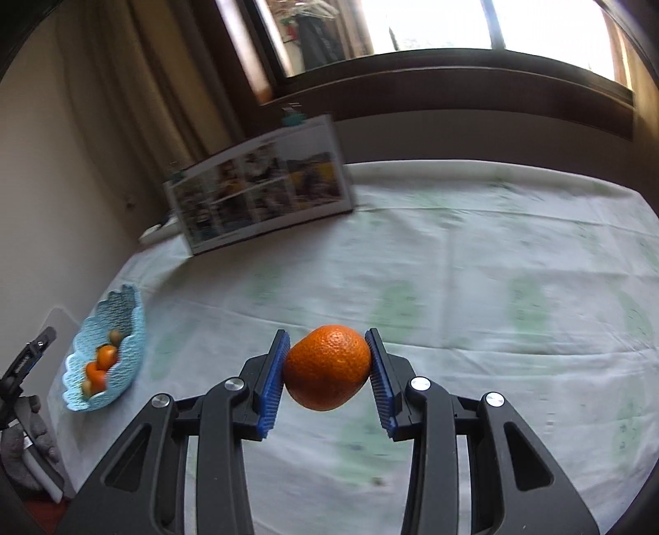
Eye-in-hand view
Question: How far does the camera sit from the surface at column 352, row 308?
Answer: roughly 23.0 cm

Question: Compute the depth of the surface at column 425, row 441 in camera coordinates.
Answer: roughly 5.1 cm

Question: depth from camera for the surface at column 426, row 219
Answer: roughly 28.5 cm

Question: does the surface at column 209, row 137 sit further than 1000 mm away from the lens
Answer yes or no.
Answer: no

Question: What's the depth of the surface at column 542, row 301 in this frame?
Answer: roughly 16.4 cm

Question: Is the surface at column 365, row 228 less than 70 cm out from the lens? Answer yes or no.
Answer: yes

